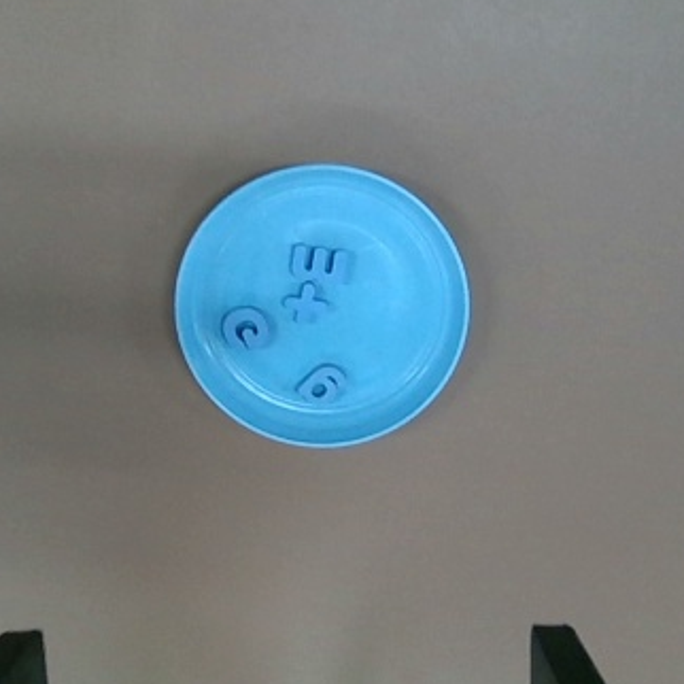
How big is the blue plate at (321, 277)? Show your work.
Physical size ≈ 19.4 cm
Edges: (177, 305), (468, 305)
Size in pixels = 468 - 177 = 291 px
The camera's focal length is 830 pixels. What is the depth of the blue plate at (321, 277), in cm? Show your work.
Distance = focal length * physical size / size in pixels = 830 * 19.4 / 291 = 55.3 cm
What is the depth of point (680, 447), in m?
0.611
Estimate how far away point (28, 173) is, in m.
0.542
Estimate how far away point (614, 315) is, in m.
0.577
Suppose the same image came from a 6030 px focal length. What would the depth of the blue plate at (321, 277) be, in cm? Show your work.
Distance = focal length * physical size / size in pixels = 6030 * 19.4 / 291 = 402.0 cm
